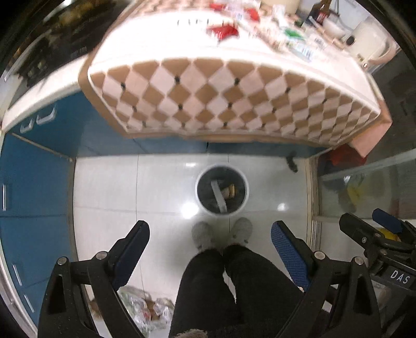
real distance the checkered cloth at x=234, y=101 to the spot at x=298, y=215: 951 mm
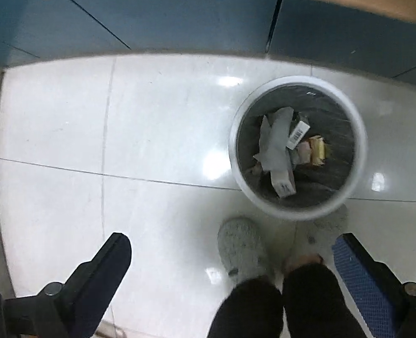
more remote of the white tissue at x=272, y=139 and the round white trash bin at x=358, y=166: the white tissue
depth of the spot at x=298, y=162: 526 mm
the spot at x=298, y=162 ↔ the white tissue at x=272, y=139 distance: 80 mm
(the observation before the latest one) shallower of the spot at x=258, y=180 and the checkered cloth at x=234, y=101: the checkered cloth at x=234, y=101
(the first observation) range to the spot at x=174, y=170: 952 mm
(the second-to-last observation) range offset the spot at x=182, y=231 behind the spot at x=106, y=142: 232 mm
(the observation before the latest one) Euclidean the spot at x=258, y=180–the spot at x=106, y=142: 916 mm
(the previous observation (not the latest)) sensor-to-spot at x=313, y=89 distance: 263 mm
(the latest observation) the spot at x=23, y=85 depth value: 754 mm
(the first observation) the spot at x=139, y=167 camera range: 944 mm
